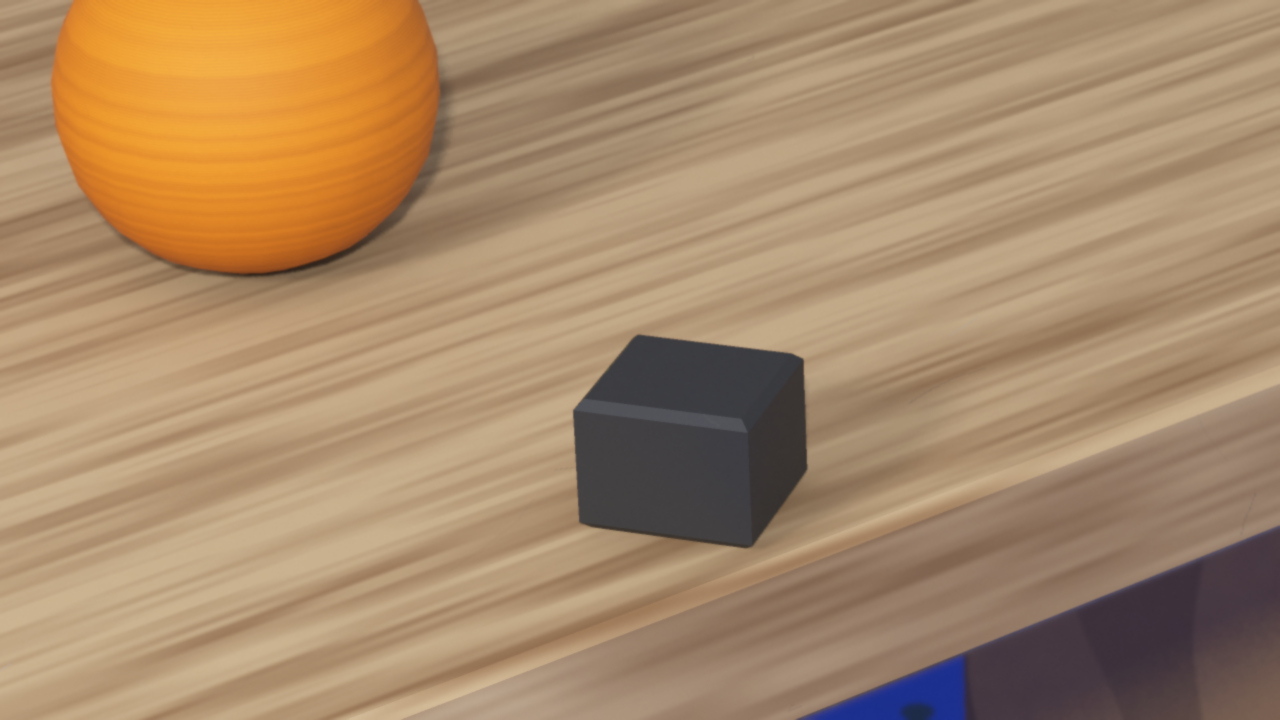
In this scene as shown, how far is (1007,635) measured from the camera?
78.5cm

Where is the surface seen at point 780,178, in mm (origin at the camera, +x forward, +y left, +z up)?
(876, -25, 32)

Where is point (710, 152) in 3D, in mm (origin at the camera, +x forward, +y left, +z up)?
(888, -13, 37)

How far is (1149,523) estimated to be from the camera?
0.794 metres

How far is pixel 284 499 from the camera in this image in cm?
77.5

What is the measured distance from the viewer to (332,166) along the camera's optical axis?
0.822 metres

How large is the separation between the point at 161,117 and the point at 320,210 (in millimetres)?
31

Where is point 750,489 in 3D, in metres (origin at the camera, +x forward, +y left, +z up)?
(0.748, -0.017, -0.019)

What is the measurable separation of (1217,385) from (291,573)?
15.4 centimetres

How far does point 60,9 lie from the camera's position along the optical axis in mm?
963

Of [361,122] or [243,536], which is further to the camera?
[361,122]

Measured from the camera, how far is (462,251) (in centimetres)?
85.5

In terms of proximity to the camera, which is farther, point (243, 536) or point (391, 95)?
point (391, 95)

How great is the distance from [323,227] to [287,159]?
0.056ft

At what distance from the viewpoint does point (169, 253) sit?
837mm

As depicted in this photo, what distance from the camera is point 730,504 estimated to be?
75.0 cm

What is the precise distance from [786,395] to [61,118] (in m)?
0.149

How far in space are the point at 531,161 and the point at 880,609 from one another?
0.505 feet

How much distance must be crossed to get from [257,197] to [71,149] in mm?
36

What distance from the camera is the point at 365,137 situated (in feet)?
2.702

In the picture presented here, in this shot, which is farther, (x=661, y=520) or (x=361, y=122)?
(x=361, y=122)
